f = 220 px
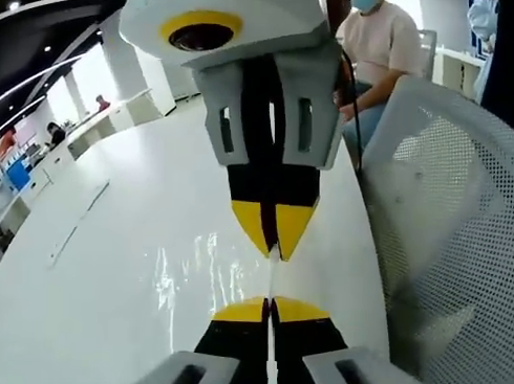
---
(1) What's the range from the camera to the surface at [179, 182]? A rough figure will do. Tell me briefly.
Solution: It's roughly 41 centimetres from the lens.
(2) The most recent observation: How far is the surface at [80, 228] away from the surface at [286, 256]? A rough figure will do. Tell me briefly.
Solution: Best guess: 48 centimetres.
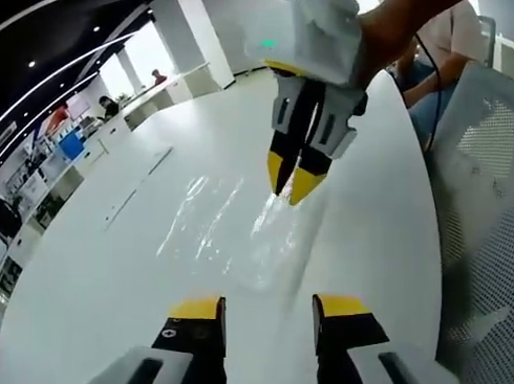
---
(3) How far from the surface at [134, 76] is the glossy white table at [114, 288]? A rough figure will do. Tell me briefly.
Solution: Around 614 centimetres, point to point.
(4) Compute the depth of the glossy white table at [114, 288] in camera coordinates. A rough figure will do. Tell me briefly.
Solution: Somewhere near 27 centimetres.
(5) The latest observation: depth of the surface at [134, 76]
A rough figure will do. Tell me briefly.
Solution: Looks like 455 centimetres.
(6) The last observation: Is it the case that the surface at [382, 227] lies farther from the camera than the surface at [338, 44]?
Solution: Yep
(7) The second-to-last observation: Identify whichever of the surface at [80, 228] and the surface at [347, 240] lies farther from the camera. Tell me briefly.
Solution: The surface at [80, 228] is the more distant one.
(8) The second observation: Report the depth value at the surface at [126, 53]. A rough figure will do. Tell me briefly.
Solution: Close to 415 centimetres.
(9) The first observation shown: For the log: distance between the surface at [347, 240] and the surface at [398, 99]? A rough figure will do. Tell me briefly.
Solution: Approximately 20 centimetres.
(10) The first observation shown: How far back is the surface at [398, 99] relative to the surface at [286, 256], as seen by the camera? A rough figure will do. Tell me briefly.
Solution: By about 9 centimetres.
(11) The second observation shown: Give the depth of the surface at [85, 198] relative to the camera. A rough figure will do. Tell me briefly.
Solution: About 62 centimetres from the camera.
